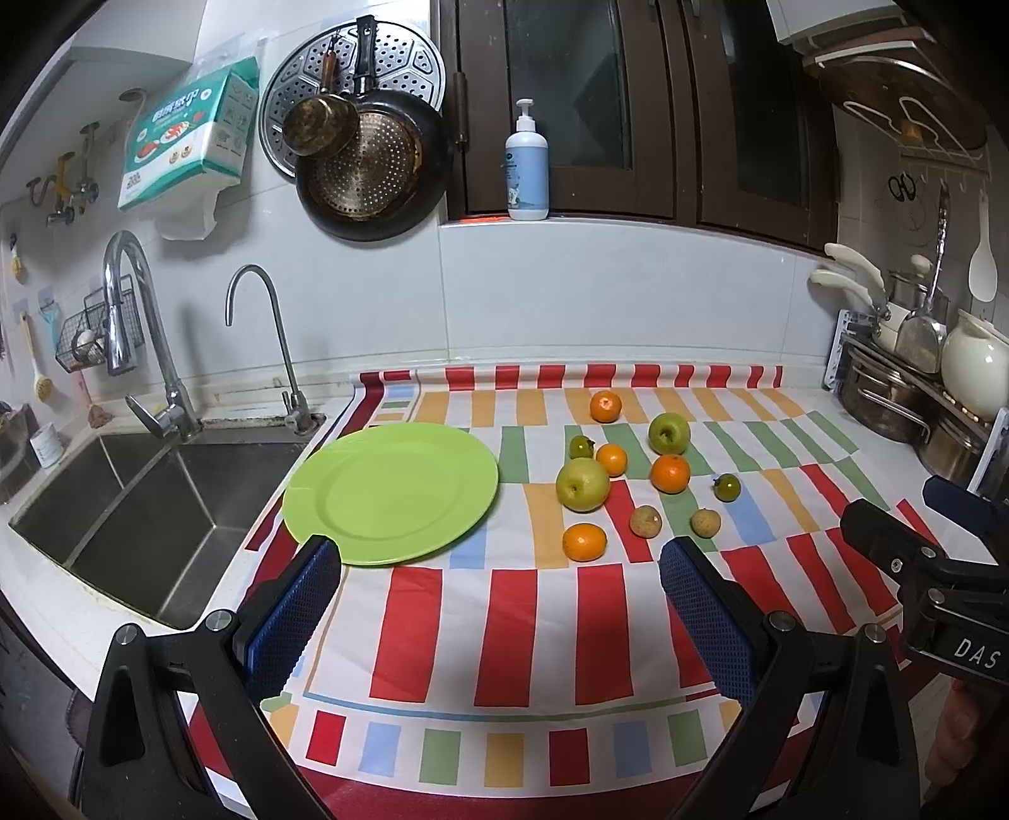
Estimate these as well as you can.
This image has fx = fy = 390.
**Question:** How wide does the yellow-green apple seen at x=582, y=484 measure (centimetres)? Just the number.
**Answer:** 5

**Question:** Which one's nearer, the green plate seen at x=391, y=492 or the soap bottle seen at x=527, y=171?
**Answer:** green plate

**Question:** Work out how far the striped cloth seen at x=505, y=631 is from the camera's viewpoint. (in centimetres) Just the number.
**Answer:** 24

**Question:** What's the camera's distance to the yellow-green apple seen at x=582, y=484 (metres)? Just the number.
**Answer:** 0.33

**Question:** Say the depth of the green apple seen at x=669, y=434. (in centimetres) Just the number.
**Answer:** 40

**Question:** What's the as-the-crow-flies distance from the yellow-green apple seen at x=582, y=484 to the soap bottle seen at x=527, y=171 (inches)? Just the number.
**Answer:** 16

